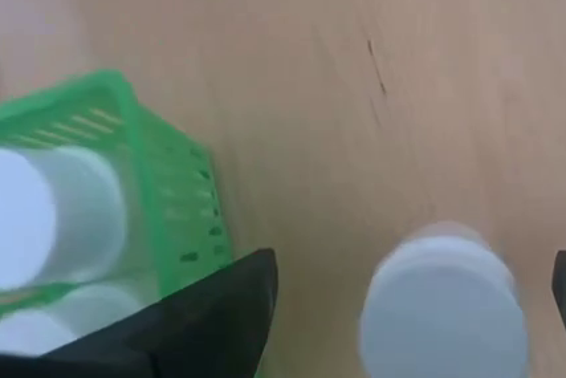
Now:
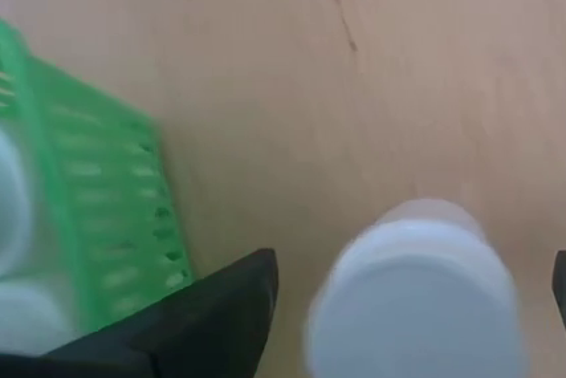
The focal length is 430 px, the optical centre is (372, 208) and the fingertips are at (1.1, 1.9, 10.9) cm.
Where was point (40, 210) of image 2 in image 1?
[133, 223]
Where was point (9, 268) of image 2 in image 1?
[105, 272]
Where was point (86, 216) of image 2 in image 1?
[168, 229]
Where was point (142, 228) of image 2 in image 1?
[203, 242]
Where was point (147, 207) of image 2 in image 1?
[206, 224]
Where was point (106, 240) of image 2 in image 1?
[178, 251]
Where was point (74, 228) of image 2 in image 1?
[160, 240]
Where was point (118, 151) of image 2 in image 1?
[186, 177]
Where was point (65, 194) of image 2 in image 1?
[155, 210]
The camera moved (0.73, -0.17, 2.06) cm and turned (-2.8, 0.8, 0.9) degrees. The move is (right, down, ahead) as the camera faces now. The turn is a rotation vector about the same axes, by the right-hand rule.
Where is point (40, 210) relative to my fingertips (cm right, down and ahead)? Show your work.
In image 1: (133, 223)
Lens distortion: small
Without the rotation = (133, 223) rotated by (2.8, -0.8, -0.9) degrees = (125, 206)
Parallax in x = 125 - 40 = 85 px
Pixels from centre = 125 - 372 = -247 px
Depth = (focal length * move right - pixels from centre * move ahead) / parallax = (430 * 0.73 - (-247) * 2.06) / 85 = (313.9 - (-508.82)) / 85 = 822.72 / 85 = 9.7 cm
Right of the camera = (x - centre x) * depth / focal length = (40 - 372) * 9.7 / 430 = -7.5 cm
Down from the camera = (y - centre y) * depth / focal length = (210 - 208) * 9.7 / 430 = 0.0 cm
Offset = (right, down, depth) - fingertips = (-7.5, 0.0, 9.7) - (1.1, 1.9, 10.9) = (-8.6, -1.9, -1.2) cm
Between the fingers? no
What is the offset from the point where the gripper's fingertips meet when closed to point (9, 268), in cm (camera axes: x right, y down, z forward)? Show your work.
In image 1: (105, 272)
Lens distortion: small
Without the rotation = (105, 272) rotated by (2.8, -0.8, -0.9) degrees = (99, 255)
Parallax in x = 99 - 9 = 90 px
Pixels from centre = 99 - 372 = -273 px
Depth = (focal length * move right - pixels from centre * move ahead) / parallax = (430 * 0.73 - (-273) * 2.06) / 90 = (313.9 - (-562.38)) / 90 = 876.28 / 90 = 9.7 cm
Right of the camera = (x - centre x) * depth / focal length = (9 - 372) * 9.7 / 430 = -8.2 cm
Down from the camera = (y - centre y) * depth / focal length = (268 - 208) * 9.7 / 430 = 1.4 cm
Offset = (right, down, depth) - fingertips = (-8.2, 1.4, 9.7) - (1.1, 1.9, 10.9) = (-9.3, -0.5, -1.2) cm
Between the fingers? no
